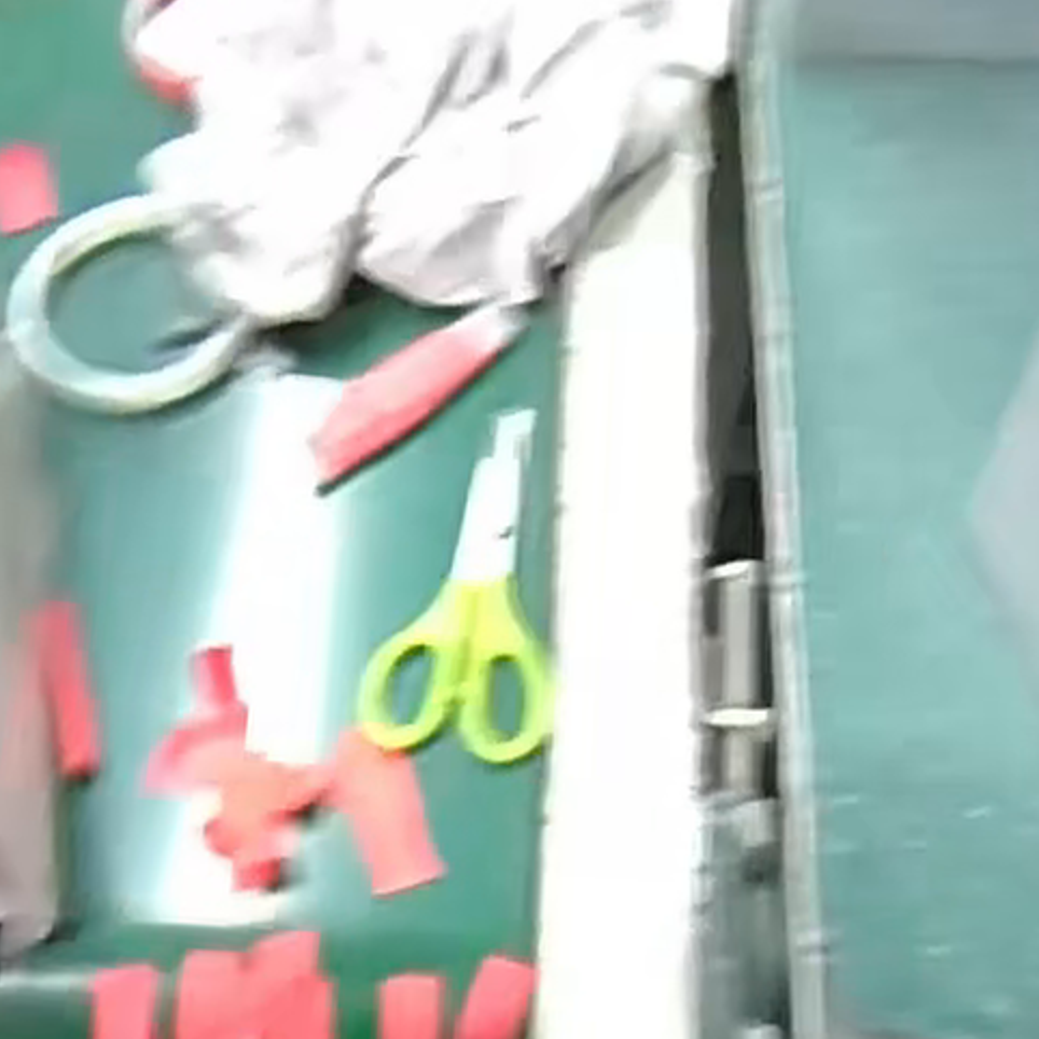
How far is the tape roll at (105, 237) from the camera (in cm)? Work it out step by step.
Opposite edges: (66, 220), (175, 405)
Real size across the line of sight ≈ 7.9 cm
Size in the image = √((175 - 66)² + (405 - 220)²) = 215 px
Focal length ≈ 1710 px
Depth = focal length × real size / size in the image = 1710 × 7.9 / 215 = 62.8 cm
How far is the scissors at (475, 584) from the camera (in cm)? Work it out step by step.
Opposite edges: (509, 411), (507, 766)
Real size across the line of sight ≈ 12.2 cm
Size in the image = √((509 - 507)² + (766 - 411)²) = 355 px
Depth = focal length × real size / size in the image = 1710 × 12.2 / 355 = 58.8 cm
